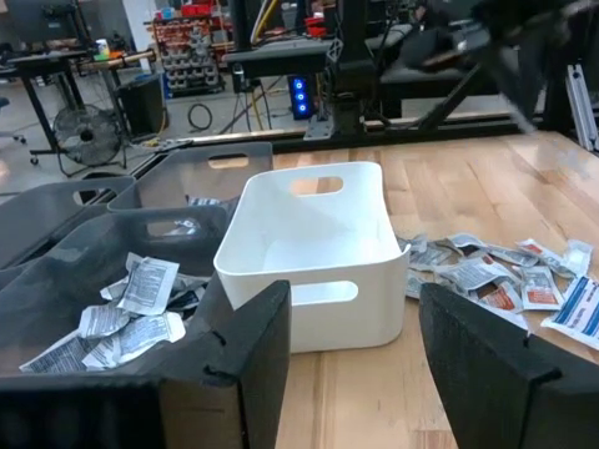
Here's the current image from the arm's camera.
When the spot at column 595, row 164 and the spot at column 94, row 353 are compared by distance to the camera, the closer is the spot at column 94, row 353.
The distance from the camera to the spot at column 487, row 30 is 12.3in.
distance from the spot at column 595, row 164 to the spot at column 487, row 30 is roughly 13.9in
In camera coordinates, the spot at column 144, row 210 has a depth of 15.2in.
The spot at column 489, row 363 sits 2.7in from the camera.
